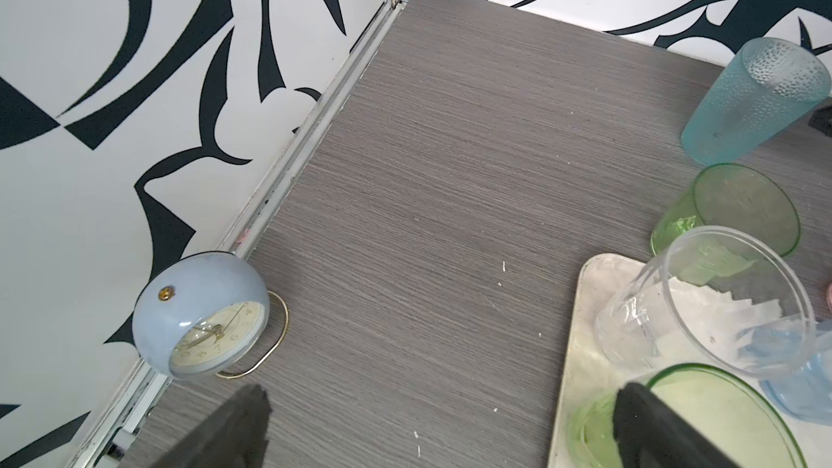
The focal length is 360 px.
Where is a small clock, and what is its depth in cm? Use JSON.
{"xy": [203, 306], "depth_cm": 25.3}
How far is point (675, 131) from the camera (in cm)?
44.3
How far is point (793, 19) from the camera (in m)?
0.44
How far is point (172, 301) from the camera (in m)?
0.25
